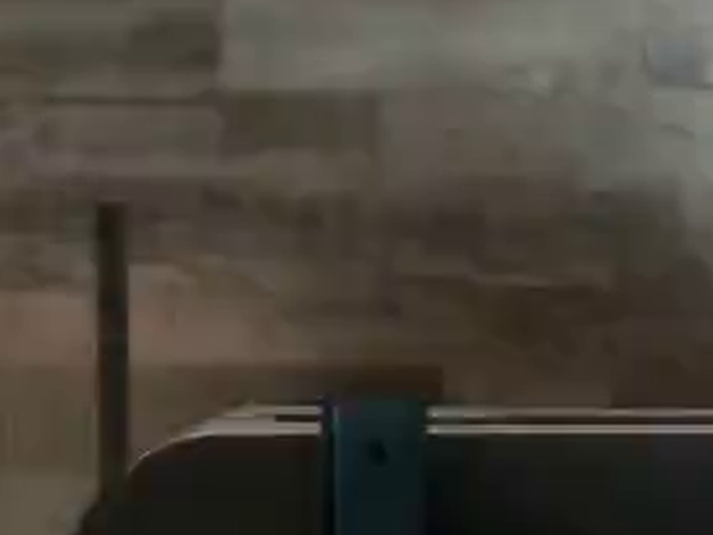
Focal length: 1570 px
### Tell me the distance from the camera to pixel <462, 69>. (Unit: metres) Digits only.
1.002

### please estimate depth for pixel <255, 150>
(Unit: metres) Digits only.
1.023

### Can you tell if pixel <321, 305> is more than 0.4 metres away from the camera? (Y/N)
Y

### For the log: distance between pixel <321, 305> and pixel <145, 27>? (Unit: metres) Digits only.
0.211

### Pixel <255, 150> to pixel <336, 350>, how far? (Unit: metres) Digits only.
0.138

### What is the distance between the camera and pixel <153, 434>? (Unit: metres) Digits only.
1.039

### How far from pixel <153, 434> is pixel <564, 232>? (Unit: metres) Digits only.
0.292

